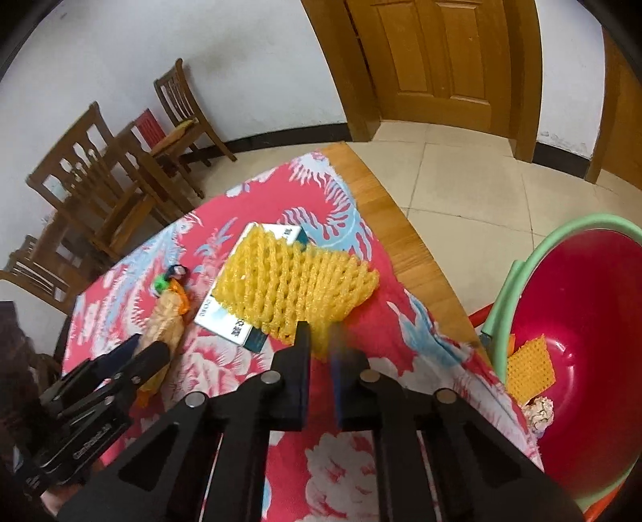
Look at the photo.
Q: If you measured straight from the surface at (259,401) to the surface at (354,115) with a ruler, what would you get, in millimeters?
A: About 1337 mm
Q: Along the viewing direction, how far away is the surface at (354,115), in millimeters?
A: About 1102 mm
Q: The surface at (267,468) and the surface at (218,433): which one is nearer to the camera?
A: The surface at (218,433)
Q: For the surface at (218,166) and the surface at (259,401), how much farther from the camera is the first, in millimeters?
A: About 1653 mm
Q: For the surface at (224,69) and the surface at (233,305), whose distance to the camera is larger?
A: The surface at (224,69)
